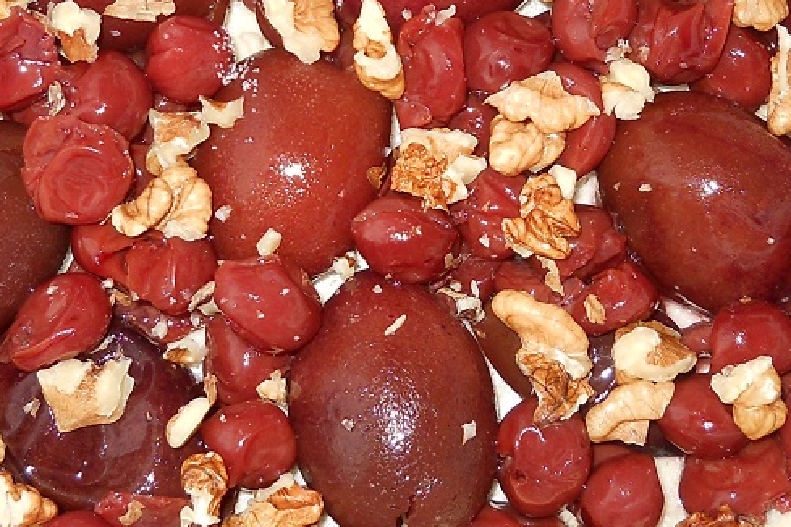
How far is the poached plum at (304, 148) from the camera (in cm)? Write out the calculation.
Endpoints: (291, 55), (291, 265)
Real size ≈ 3.9 cm
Size in the image = 265 − 55 = 210 px
Focal length ≈ 1910 px
Distance = focal length × real size / size in the image = 1910 × 3.9 / 210 = 35.5 cm
